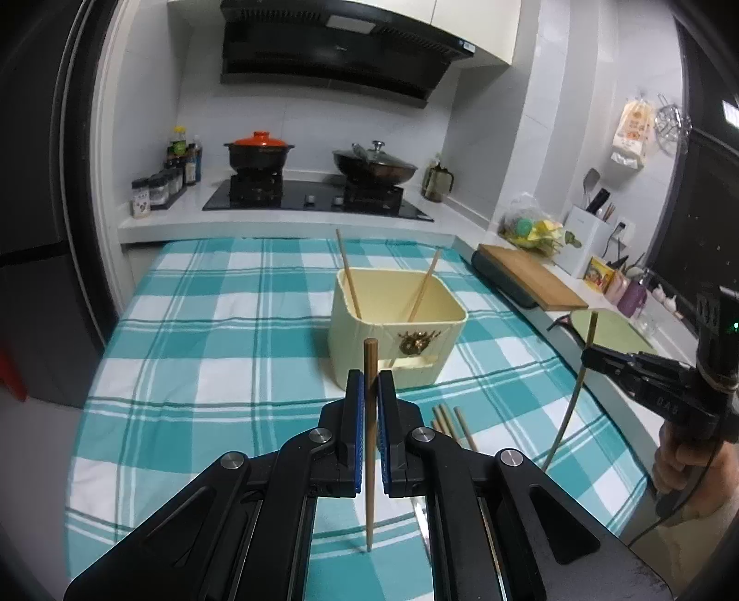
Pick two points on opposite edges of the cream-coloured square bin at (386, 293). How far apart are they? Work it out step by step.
Actual span ≈ 17.0 cm
Opposite edges: (395, 385), (400, 270)
Span in the image = √((400 - 395)² + (385 - 270)²) = 115 px
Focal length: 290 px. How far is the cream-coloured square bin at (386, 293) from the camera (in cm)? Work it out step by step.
Depth = focal length × actual span / span in the image = 290 × 17.0 / 115 = 42.9 cm
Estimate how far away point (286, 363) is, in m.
0.39
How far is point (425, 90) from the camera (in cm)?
95.6
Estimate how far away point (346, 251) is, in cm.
73.0
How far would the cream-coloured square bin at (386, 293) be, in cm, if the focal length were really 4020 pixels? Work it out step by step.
Depth = focal length × actual span / span in the image = 4020 × 17.0 / 115 = 594.3 cm
